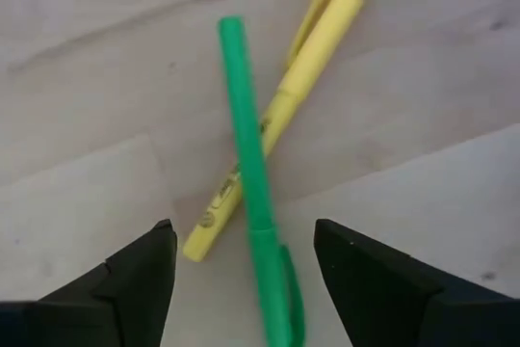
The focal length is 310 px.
> How far ahead, along the approach direction, is the yellow marker at pixel (311, 52) from the gripper fingers (cm)? Tell me briefly.
I'd say 3 cm.
> Relative to the gripper, is the yellow marker at pixel (311, 52) on the left?
no
> In the gripper's frame, where vertically is the green marker at pixel (281, 304) compared with the gripper's line of pointing (cm)? Tell me briefly.
3 cm down.
